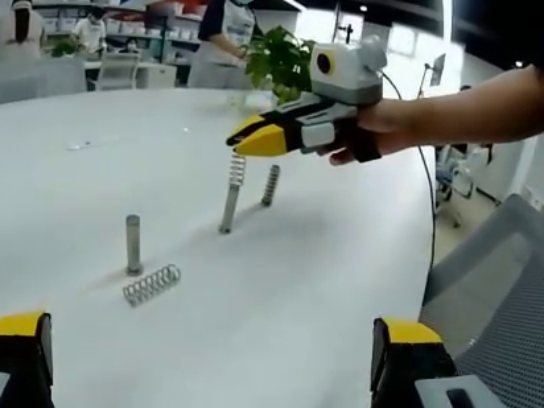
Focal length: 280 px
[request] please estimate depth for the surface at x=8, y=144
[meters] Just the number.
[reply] 0.353
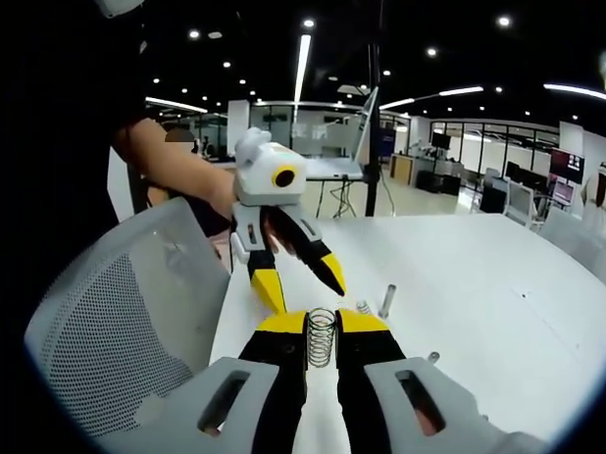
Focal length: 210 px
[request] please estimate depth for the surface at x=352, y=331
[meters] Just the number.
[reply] 0.085
